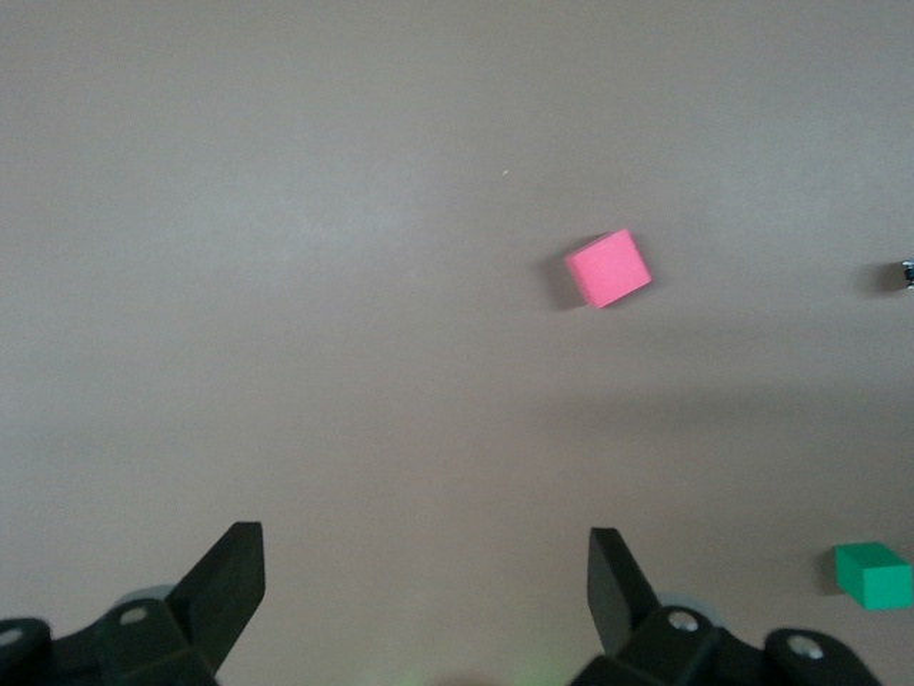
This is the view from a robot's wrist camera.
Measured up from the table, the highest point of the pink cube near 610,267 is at 6.0 cm.
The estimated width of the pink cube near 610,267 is 6.5 cm.
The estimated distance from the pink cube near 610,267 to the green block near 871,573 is 44.2 cm.
